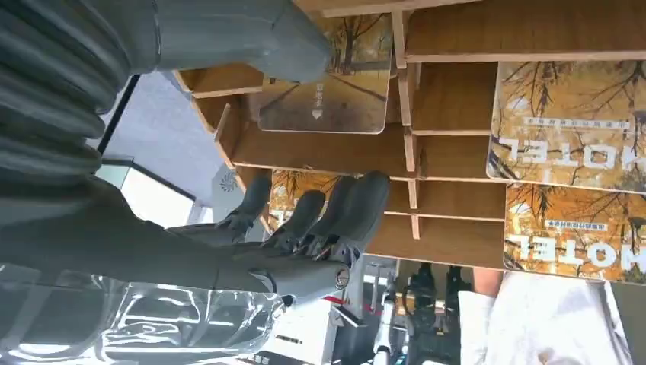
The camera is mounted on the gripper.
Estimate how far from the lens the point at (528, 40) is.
Approximately 10.8 cm.

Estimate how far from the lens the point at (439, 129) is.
Approximately 13.5 cm.

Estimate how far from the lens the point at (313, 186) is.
Approximately 19.3 cm.

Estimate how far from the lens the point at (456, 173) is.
Approximately 15.1 cm.

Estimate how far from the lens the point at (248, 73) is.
Approximately 15.5 cm.

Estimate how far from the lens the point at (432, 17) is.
Approximately 12.3 cm.

